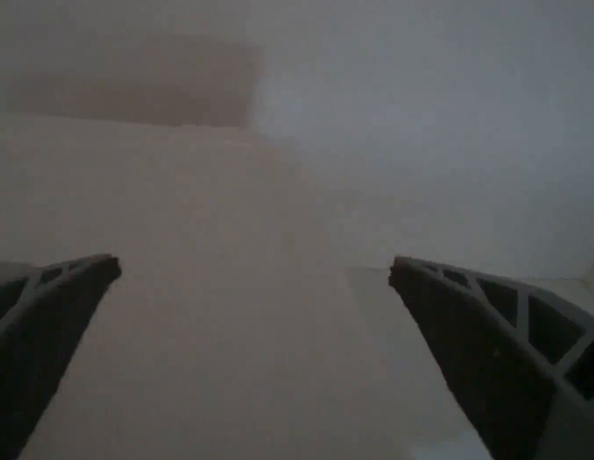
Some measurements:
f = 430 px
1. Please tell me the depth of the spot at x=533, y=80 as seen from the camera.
38.6 centimeters.
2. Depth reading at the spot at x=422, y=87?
38.6 centimeters.
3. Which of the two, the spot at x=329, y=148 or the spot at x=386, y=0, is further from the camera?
The spot at x=329, y=148.
